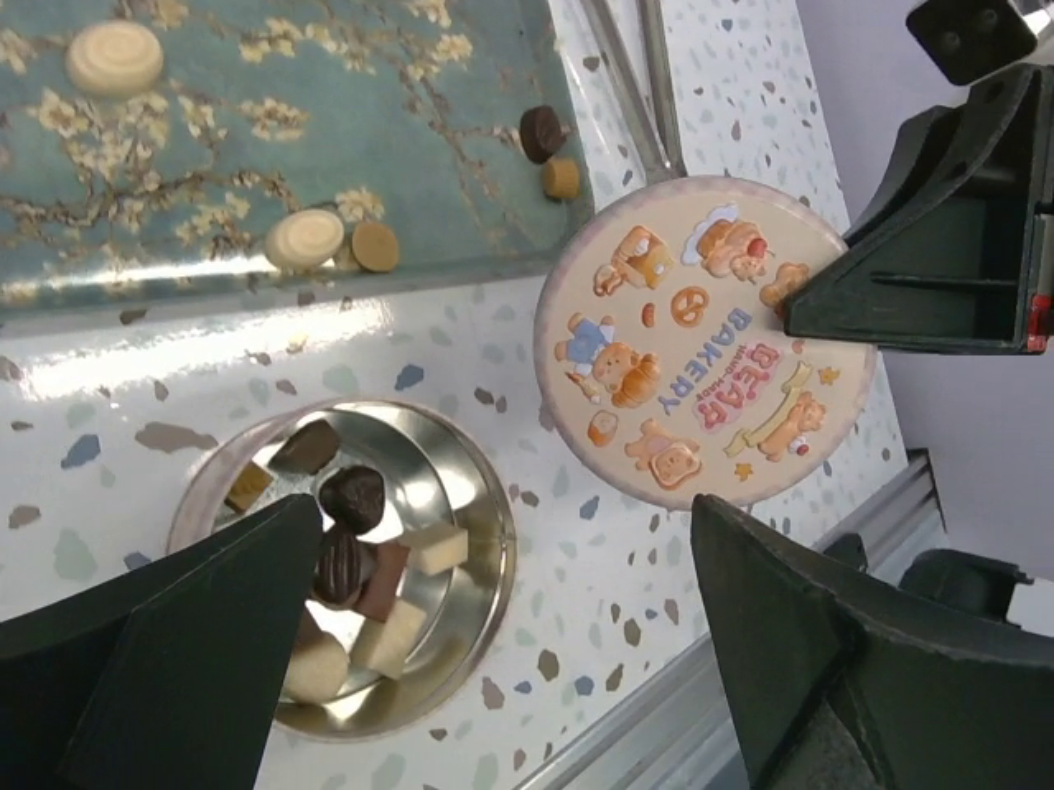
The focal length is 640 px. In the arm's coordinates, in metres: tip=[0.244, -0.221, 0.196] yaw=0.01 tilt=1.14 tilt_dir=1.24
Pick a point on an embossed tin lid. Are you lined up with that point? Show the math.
Embossed tin lid: pixel (679, 390)
Spot straight below the gripper: (276, 511)
Error right in the picture ≈ 0.107 m
Error up in the picture ≈ 0.047 m
Picture right, in the arm's axes = (cos(yaw), sin(yaw)) = (cos(0.01), sin(0.01)) = (1.000, 0.010)
Picture up, in the arm's axes = (-sin(yaw), cos(yaw)) = (-0.010, 1.000)
Move = error right * picture right + error up * picture up = 0.107 * (1.000, 0.010) + 0.047 * (-0.010, 1.000) = (0.107, 0.048) m
Goal = tip + move = (0.244, -0.221) + (0.107, 0.048) = (0.351, -0.173) m
Length of the move = sqrt(0.107^2 + 0.048^2) = 0.117 m
Lined up (within 0.02 m)? 0.117 >= 0.02, so no
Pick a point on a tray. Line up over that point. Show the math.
Tray: pixel (356, 107)
Spot straight below the gripper: (276, 511)
Error right in the picture ≈ 0.020 m
Error up in the picture ≈ 0.209 m
Picture right, in the arm's axes = (cos(yaw), sin(yaw)) = (cos(0.01), sin(0.01)) = (1.000, 0.010)
Picture up, in the arm's axes = (-sin(yaw), cos(yaw)) = (-0.010, 1.000)
Move = error right * picture right + error up * picture up = 0.020 * (1.000, 0.010) + 0.209 * (-0.010, 1.000) = (0.018, 0.209) m
Goal = tip + move = (0.244, -0.221) + (0.018, 0.209) = (0.262, -0.012) m
Length of the move = sqrt(0.018^2 + 0.209^2) = 0.210 m
Lined up before moving (within 0.02 m)? 0.210 >= 0.02, so no
